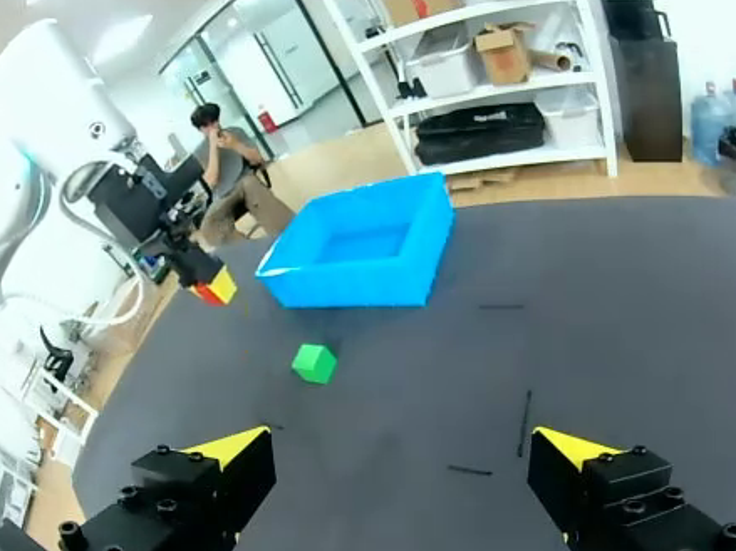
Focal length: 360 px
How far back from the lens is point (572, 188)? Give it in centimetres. The depth is 150.7cm.
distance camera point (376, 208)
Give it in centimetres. 50.4cm from the camera.
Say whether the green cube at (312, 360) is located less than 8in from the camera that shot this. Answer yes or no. no
